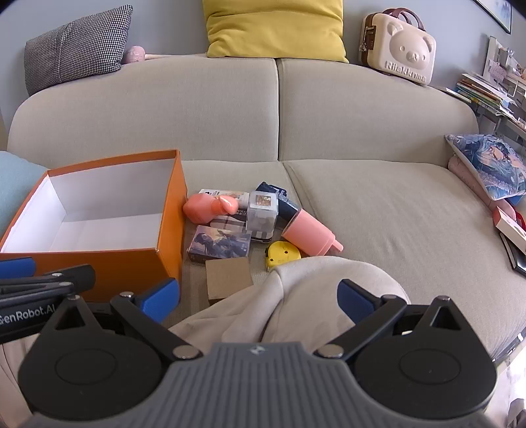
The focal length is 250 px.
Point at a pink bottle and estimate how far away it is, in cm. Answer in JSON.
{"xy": [311, 235], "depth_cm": 37.4}
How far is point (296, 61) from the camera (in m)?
0.53
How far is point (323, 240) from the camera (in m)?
0.37
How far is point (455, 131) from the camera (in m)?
0.62
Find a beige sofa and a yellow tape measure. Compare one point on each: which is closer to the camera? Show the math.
Beige sofa: pixel (377, 204), depth ≈ 48.0 cm
Yellow tape measure: pixel (282, 253), depth ≈ 37.8 cm
Comparison: 37.8 < 48.0
Closer to the camera: yellow tape measure
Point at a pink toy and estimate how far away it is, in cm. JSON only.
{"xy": [210, 207], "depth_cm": 39.3}
